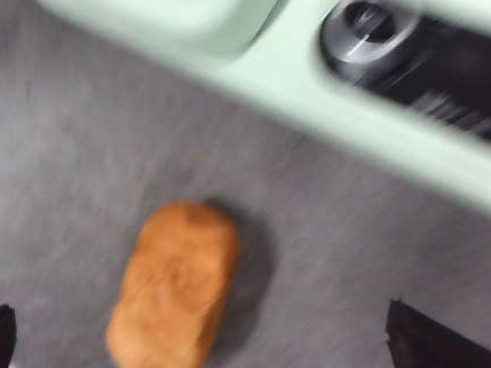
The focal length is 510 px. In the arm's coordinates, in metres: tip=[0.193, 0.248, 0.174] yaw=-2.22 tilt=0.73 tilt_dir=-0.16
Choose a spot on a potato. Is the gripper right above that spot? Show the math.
Potato: pixel (168, 310)
Where the gripper would land: (316, 328)
Gap right in the picture ≈ -0.059 m
Gap up in the picture ≈ 0.007 m
Picture right, in the arm's axes = (cos(yaw), sin(yaw)) = (cos(-2.22), sin(-2.22)) = (-0.605, -0.797)
Picture up, in the arm's axes = (-sin(yaw), cos(yaw)) = (0.797, -0.605)
Move = gap right × picture right + gap up × picture up = -0.059 × (-0.605, -0.797) + 0.007 × (0.797, -0.605) = (0.041, 0.043) m
Target = tip + move = (0.193, 0.248) + (0.041, 0.043) = (0.234, 0.291) m
Distance to move = √(0.041² + 0.043²) = 0.059 m
Lined up (within 0.02 m)? 0.059 ≥ 0.02, so no
